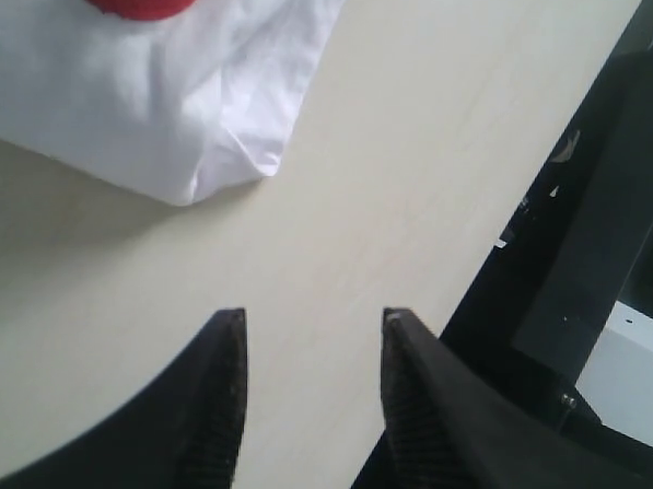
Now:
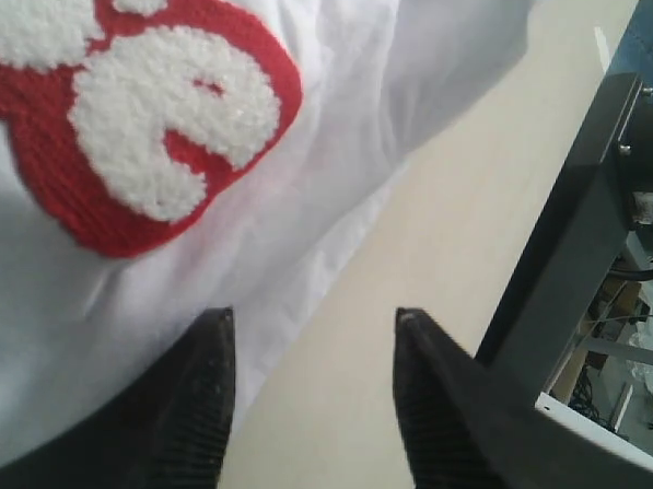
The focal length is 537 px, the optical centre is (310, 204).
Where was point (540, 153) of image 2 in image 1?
[574, 43]
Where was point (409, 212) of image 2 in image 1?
[395, 111]
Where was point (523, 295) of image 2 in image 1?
[576, 198]
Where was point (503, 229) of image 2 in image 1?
[522, 125]
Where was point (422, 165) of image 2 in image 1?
[409, 64]
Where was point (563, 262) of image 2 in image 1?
[618, 160]
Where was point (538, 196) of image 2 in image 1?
[572, 89]
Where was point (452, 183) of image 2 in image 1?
[448, 80]
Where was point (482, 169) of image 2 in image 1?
[490, 63]
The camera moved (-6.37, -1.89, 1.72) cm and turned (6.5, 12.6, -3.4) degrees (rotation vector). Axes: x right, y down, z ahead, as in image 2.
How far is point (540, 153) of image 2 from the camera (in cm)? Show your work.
Same point in image 1: (574, 43)
Lens distortion: small
Without the rotation = (574, 43) rotated by (-6.5, -12.6, 3.4) degrees = (441, 128)
Disparity in x = 441 - 540 = -99 px
Pixels from centre = 441 - 310 = 131 px
Depth = (focal length * move right - pixels from centre * move ahead) / disparity = (537 * (-6.37) - 131 * 1.72) / (-99) = (-3420.69 - 225.32) / (-99) = -3646.01 / (-99) = 36.8 cm
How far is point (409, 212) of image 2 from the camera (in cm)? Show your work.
Same point in image 1: (395, 111)
Lens distortion: small
Without the rotation = (395, 111) rotated by (-6.5, -12.6, 3.4) degrees = (279, 175)
Disparity in x = 279 - 409 = -130 px
Pixels from centre = 279 - 310 = -31 px
Depth = (focal length * move right - pixels from centre * move ahead) / disparity = (537 * (-6.37) - (-31) * 1.72) / (-130) = (-3420.69 - (-53.32)) / (-130) = -3367.37 / (-130) = 25.9 cm
